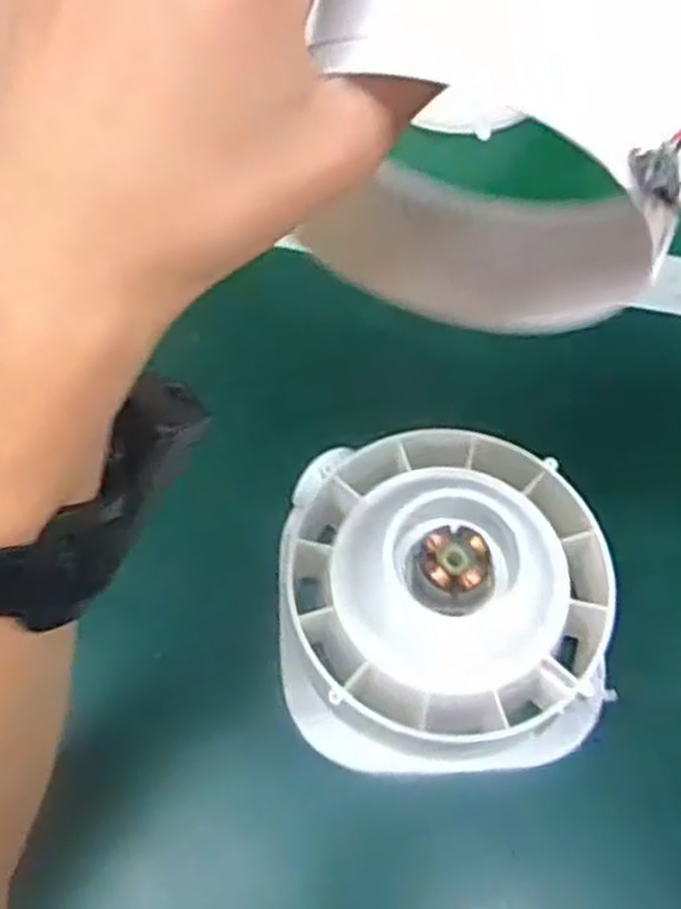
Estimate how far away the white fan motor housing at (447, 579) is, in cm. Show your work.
Edges: (447, 428), (447, 774)
Actual size ≈ 14.1 cm
Size in pixels = 774 − 428 = 346 px
Focal length ≈ 880 px
Distance from the camera = focal length × actual size ÷ size in pixels = 880 × 14.1 ÷ 346 = 35.9 cm
